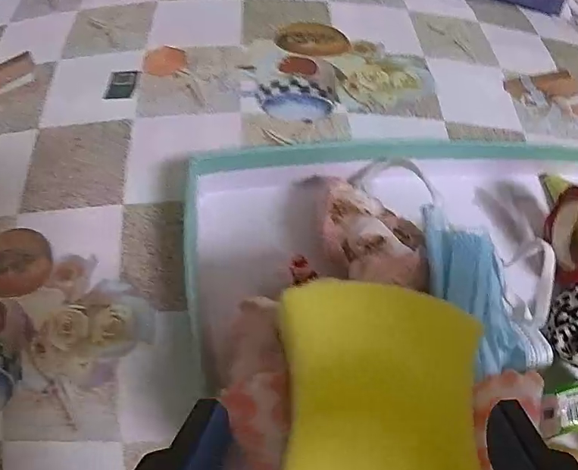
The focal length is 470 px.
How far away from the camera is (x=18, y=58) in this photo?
11.33 inches

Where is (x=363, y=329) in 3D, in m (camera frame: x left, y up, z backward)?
(-0.024, -0.030, -0.147)

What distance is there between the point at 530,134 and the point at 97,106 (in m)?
0.30

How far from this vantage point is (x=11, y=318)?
208mm

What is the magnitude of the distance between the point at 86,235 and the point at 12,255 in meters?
0.05

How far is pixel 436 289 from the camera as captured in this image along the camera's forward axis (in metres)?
0.19

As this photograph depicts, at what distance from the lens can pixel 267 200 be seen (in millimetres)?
246

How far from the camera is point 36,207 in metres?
0.24

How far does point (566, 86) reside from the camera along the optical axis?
334 mm

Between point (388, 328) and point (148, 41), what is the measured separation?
263 millimetres

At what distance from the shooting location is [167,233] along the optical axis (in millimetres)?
236

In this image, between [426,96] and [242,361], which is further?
[426,96]

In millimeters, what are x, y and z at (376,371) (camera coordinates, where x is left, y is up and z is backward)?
(-27, -42, -139)

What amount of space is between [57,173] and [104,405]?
13.5cm

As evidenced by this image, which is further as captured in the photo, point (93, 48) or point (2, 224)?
point (93, 48)

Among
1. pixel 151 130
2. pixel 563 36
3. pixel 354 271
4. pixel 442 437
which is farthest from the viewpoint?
pixel 563 36

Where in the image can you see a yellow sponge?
(380,427)

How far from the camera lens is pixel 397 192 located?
0.26m
